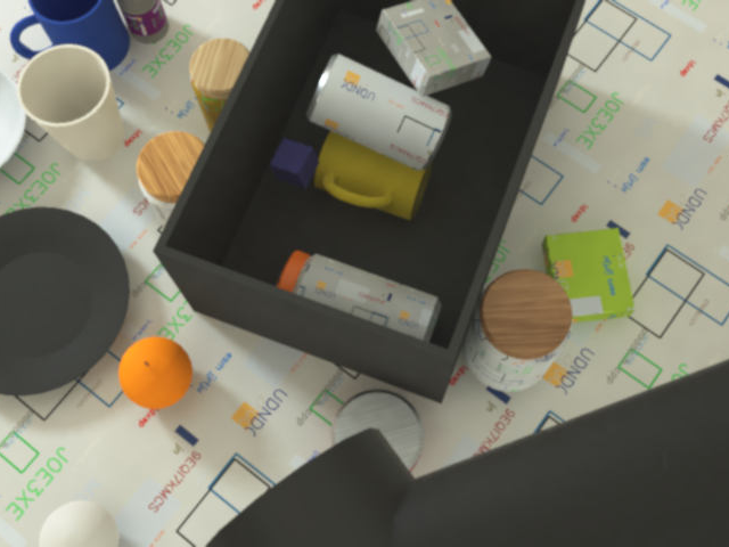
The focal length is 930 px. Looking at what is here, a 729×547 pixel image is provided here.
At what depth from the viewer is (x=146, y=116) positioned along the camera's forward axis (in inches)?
38.98

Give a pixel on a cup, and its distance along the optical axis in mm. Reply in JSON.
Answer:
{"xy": [70, 97], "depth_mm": 962}

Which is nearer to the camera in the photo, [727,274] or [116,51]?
[727,274]

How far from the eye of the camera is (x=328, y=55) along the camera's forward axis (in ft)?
3.302

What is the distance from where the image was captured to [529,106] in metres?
0.981

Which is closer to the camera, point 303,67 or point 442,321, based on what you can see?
point 442,321

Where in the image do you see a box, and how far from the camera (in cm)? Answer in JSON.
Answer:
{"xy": [590, 272], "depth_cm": 89.5}

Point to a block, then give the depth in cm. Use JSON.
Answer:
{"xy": [294, 163], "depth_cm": 86.9}

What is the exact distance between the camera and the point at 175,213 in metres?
0.768

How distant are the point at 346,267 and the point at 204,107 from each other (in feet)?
0.666

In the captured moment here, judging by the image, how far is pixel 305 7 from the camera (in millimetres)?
903

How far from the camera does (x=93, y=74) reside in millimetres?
933

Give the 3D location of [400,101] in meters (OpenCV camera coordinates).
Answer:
(0.032, -0.154, 0.834)

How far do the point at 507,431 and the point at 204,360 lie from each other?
29.8cm

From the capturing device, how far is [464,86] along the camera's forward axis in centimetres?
99.0

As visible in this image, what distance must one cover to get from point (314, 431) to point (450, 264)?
0.211 metres

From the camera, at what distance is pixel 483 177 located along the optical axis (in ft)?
3.134

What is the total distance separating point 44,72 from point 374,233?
361 mm

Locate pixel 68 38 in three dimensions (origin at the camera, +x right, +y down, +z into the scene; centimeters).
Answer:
(-29.9, -23.8, 94.0)
